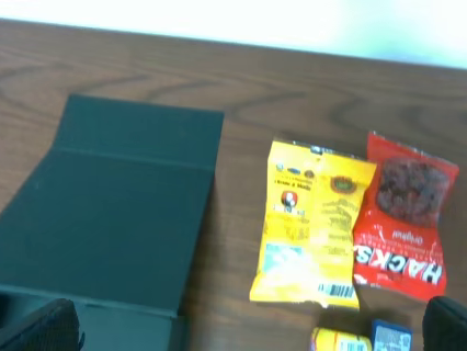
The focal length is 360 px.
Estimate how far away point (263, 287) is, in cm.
36.7
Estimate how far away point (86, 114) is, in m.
0.443
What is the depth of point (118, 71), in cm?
46.3
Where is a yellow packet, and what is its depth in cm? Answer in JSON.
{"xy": [320, 179], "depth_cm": 38.4}
